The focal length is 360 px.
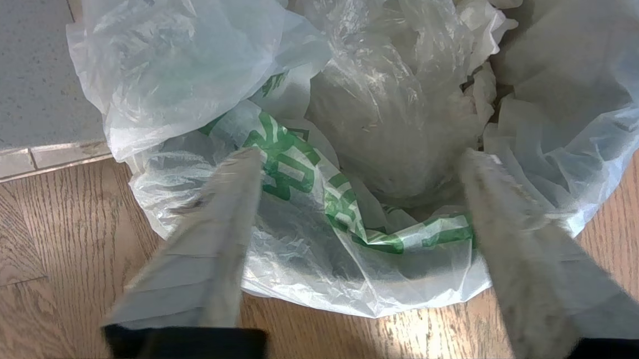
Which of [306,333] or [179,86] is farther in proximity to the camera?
[306,333]

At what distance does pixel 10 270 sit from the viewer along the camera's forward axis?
1.615 feet

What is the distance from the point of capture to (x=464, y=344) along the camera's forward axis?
0.482 meters

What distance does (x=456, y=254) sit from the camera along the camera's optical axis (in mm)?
132

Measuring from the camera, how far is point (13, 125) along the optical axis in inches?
11.97

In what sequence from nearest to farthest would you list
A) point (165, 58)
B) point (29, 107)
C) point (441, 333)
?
1. point (165, 58)
2. point (29, 107)
3. point (441, 333)

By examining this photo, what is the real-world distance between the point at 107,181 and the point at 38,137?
0.513 ft

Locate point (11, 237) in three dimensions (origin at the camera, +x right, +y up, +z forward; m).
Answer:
(-0.413, -0.078, 0.488)

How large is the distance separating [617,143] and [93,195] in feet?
1.770

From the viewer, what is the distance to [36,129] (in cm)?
32.5

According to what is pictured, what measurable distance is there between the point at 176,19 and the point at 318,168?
0.231ft

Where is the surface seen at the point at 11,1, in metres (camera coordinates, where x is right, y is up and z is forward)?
(-0.276, 0.160, 0.328)

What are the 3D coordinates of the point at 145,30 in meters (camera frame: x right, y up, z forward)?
(-0.052, 0.045, 0.108)

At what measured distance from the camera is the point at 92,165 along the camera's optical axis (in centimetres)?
47.5

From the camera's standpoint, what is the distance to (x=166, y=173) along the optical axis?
0.120 meters

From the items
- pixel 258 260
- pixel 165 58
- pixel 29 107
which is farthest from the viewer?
pixel 29 107

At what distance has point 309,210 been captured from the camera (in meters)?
0.148

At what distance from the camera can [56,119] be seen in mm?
348

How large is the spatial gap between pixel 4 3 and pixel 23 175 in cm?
24.8

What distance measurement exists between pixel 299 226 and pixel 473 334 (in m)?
0.448

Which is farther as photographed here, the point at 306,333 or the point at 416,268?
the point at 306,333

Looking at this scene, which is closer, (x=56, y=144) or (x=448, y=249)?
(x=448, y=249)

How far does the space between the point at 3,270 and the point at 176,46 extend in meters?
0.567
